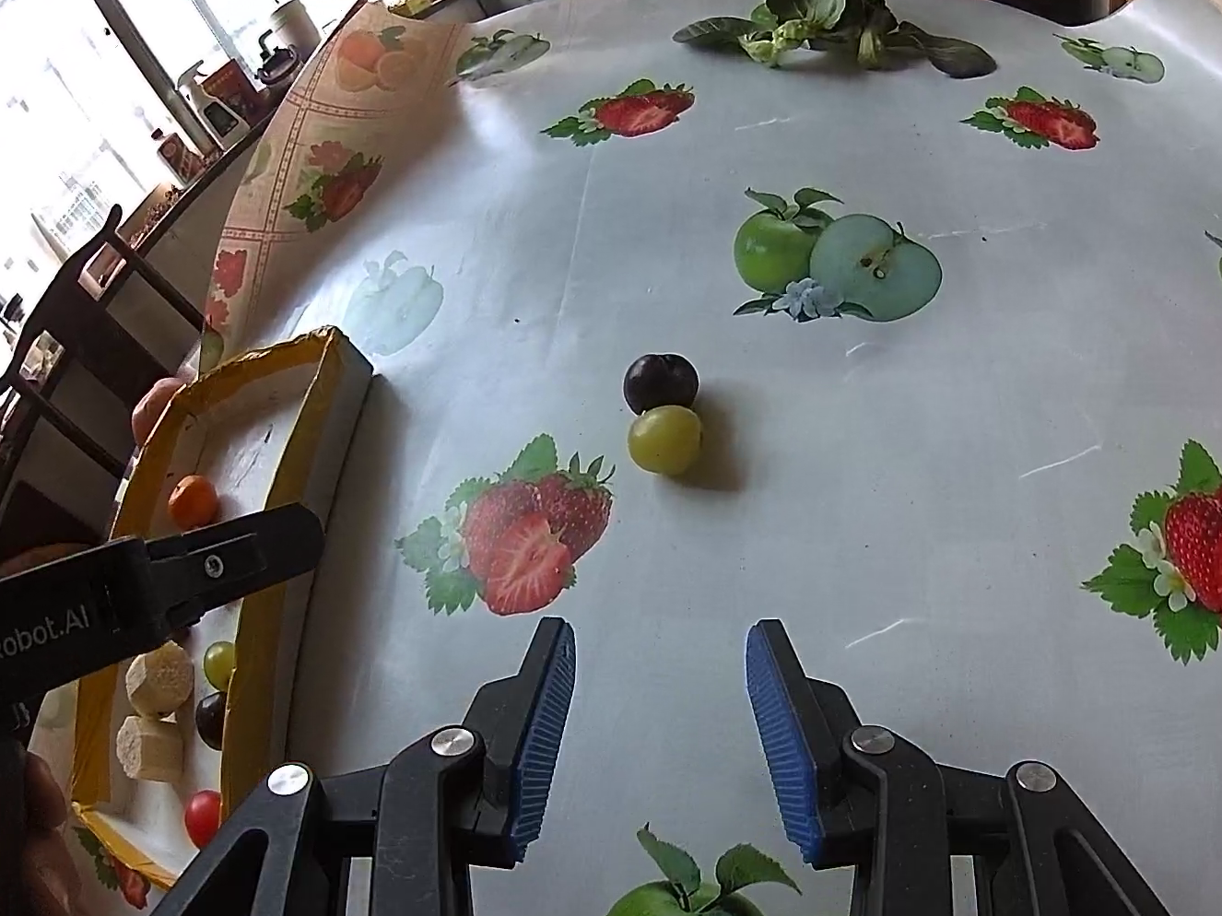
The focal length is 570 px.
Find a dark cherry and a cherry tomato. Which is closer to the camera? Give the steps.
Dark cherry: pixel (658, 380), depth ≈ 19.7 cm
Cherry tomato: pixel (192, 499), depth ≈ 25.8 cm
Depths: 19.7 < 25.8
Answer: dark cherry
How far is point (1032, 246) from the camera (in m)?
0.20
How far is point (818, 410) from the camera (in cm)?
19.4
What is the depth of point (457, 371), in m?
0.26
